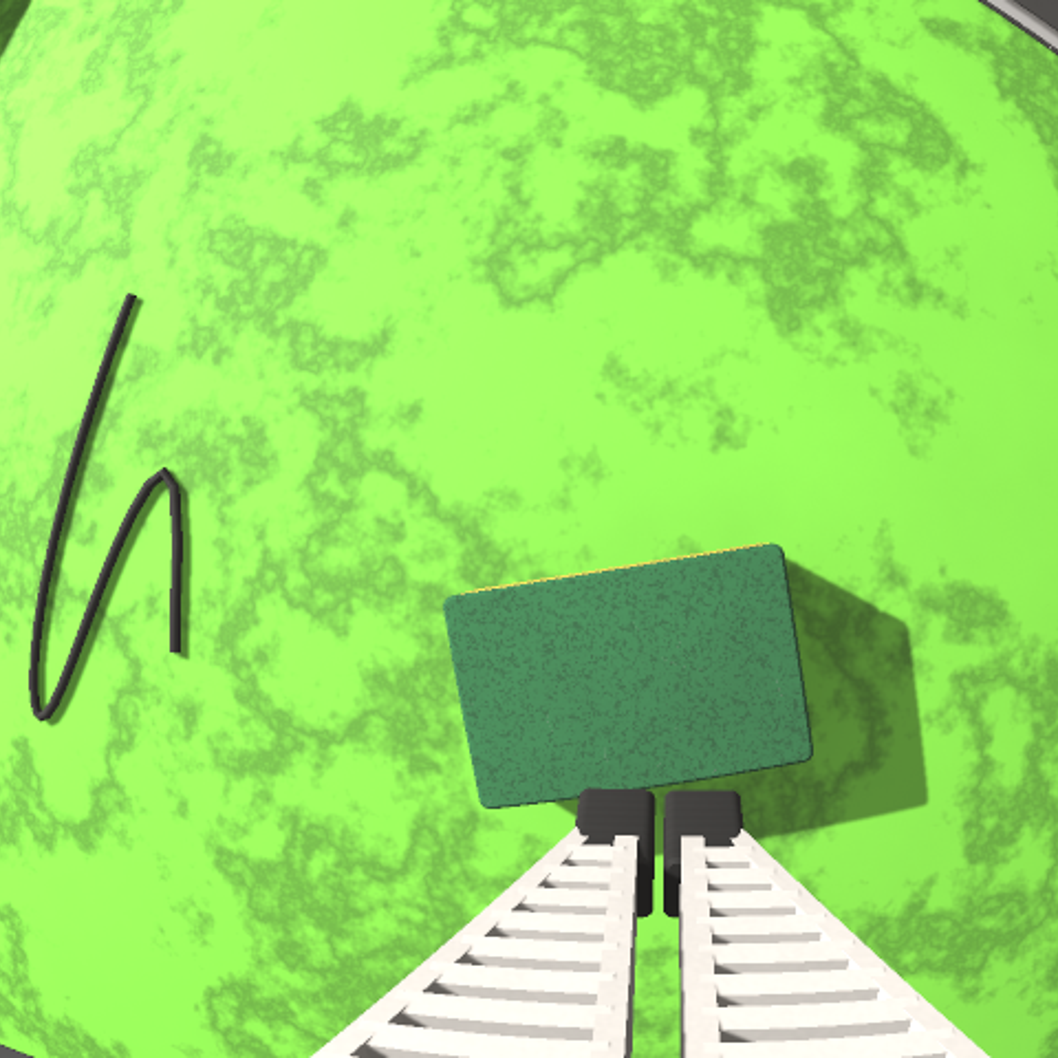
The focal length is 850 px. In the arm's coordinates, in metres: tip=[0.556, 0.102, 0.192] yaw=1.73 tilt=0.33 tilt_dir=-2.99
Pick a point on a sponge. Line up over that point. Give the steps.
Sponge: at (631, 677)
Spot straight below the gripper: (660, 682)
Offset right in the image ≈ -0.008 m
Offset up in the image ≈ 0.001 m
Image right, in the arm's axes = (cos(yaw), sin(yaw)) = (cos(1.73), sin(1.73)) = (-0.159, 0.987)
Image up, in the arm's axes = (-sin(yaw), cos(yaw)) = (-0.987, -0.159)
Move = offset right × image right + offset up × image up = -0.008 × (-0.159, 0.987) + 0.001 × (-0.987, -0.159) = (0.000, -0.008) m
Target = tip + move = (0.556, 0.102) + (0.000, -0.008) = (0.556, 0.094) m
Distance to move = √(0.000² + (-0.008)²) = 0.008 m
Lined up before moving (within 0.02 m)? 0.008 < 0.02, so yes
